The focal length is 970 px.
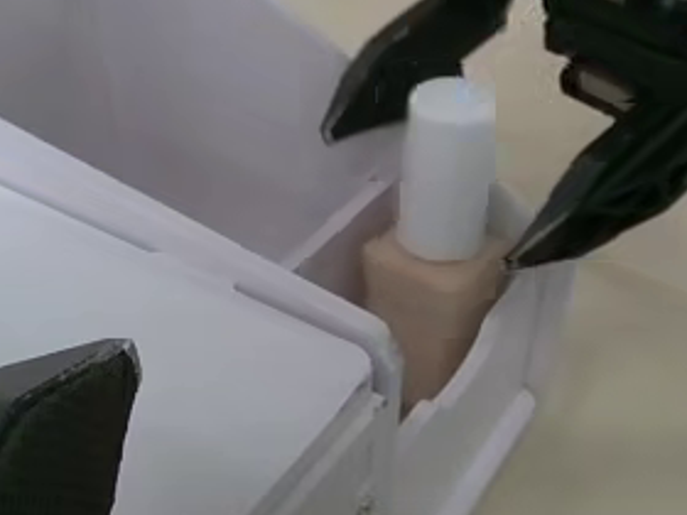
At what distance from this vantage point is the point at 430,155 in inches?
9.75

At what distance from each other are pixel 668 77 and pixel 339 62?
95 millimetres

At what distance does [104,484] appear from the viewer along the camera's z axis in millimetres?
91

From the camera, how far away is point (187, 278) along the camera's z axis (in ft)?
0.68

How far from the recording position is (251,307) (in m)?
0.20

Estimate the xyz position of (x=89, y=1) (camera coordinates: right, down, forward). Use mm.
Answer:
(-85, -86, 329)

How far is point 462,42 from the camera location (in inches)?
11.46

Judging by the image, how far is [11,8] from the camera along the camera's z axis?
12.16 inches

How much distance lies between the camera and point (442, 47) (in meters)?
0.29

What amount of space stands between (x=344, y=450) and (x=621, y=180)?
0.363 ft

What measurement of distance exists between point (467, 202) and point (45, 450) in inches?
7.38

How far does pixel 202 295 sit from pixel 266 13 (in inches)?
4.94

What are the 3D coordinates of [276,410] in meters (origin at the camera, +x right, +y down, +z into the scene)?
(-0.012, 0.028, 0.177)

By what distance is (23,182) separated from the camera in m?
0.22

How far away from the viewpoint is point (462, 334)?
0.27 metres

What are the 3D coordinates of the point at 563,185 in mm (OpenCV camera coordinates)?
(57, -19, 249)

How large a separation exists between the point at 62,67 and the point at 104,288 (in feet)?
0.49
